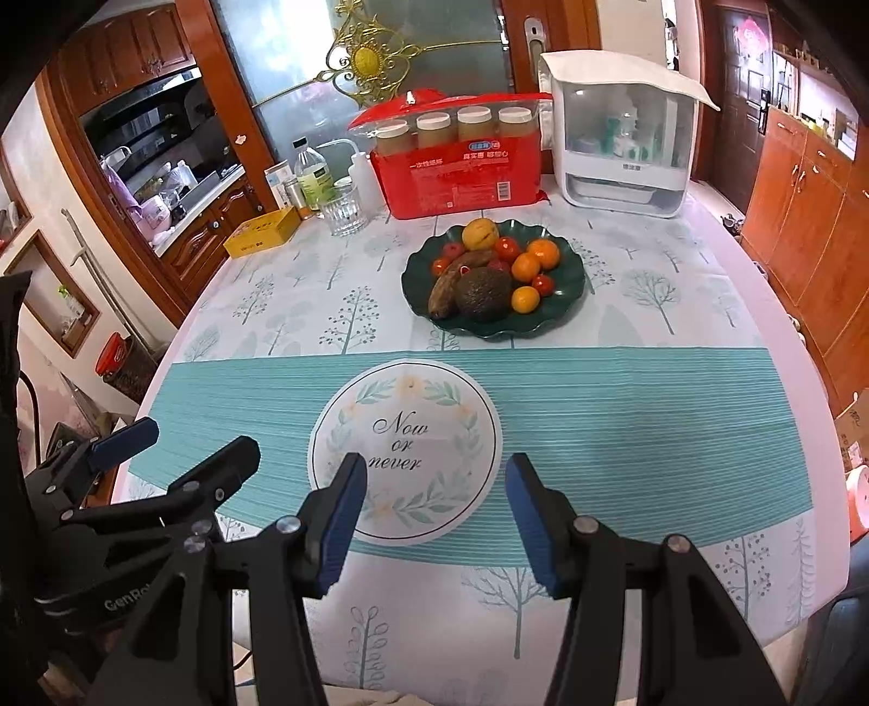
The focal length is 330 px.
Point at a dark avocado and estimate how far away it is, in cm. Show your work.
Location: (484, 292)
Opposite edges: (454, 294), (511, 294)
Span in pixels = 511 − 454 = 57 px
Physical span ≈ 6.5 cm
Depth = focal length × physical span ÷ span in pixels = 330 × 6.5 ÷ 57 = 37.6 cm
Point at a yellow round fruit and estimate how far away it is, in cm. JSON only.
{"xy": [481, 234], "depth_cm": 43.4}
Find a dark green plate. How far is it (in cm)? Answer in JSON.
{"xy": [417, 283], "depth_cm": 43.8}
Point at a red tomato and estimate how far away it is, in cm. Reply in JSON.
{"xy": [541, 283], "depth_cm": 38.7}
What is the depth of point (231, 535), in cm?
29.5
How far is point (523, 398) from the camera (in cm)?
33.3
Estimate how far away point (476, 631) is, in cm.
21.4
